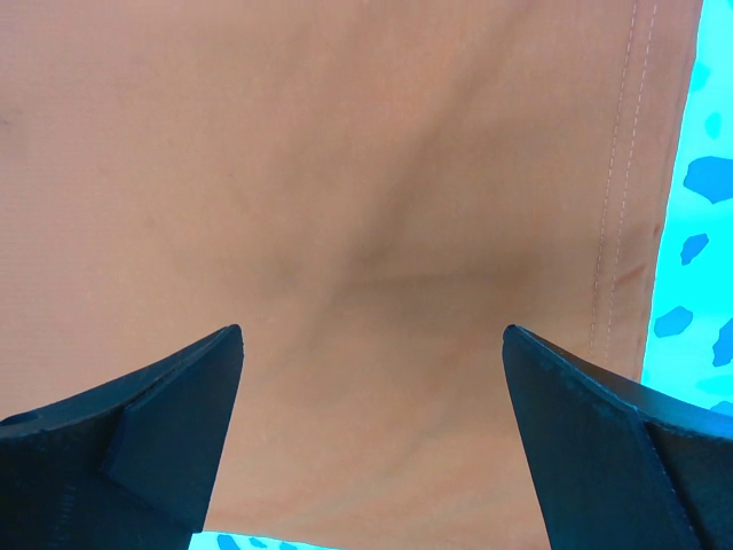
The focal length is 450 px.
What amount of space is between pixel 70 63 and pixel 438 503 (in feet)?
0.877

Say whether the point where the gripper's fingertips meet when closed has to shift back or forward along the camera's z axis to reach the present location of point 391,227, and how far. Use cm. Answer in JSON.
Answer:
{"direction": "forward", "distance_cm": 3.9}

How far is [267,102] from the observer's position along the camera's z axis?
0.179 metres

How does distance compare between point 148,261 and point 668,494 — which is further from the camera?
point 148,261

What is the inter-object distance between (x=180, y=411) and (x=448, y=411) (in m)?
0.141

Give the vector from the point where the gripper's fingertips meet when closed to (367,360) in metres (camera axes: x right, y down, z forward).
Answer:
(-0.003, 0.019, 0.063)

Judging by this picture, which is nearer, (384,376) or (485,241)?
(485,241)

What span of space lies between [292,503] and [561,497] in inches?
7.47

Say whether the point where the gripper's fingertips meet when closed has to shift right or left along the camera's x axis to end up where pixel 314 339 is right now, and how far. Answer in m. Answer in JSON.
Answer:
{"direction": "left", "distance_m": 0.028}

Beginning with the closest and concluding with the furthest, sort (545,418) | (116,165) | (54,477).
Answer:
(54,477) → (545,418) → (116,165)

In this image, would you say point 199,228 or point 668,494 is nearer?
point 668,494

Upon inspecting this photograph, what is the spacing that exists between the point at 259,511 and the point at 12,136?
0.229 m

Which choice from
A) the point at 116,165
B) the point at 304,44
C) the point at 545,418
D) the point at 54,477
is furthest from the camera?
the point at 116,165

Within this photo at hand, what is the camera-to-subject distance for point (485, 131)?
16.9cm

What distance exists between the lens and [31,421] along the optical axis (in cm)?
7.2

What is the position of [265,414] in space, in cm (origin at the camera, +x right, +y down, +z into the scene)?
(-5.7, 6.9, 23.4)

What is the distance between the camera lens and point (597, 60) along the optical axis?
0.155 m

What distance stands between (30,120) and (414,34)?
173 millimetres

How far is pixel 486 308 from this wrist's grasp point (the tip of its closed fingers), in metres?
0.066

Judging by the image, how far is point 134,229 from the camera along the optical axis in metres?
0.209

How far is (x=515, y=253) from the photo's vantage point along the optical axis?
0.183m

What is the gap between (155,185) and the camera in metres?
0.200

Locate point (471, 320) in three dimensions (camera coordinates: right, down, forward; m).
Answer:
(0.042, 0.017, 0.196)

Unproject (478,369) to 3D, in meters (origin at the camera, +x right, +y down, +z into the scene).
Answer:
(0.046, 0.040, 0.204)

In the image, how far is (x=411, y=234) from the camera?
0.188m

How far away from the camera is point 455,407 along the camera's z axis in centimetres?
21.3

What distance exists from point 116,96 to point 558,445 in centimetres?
21.0
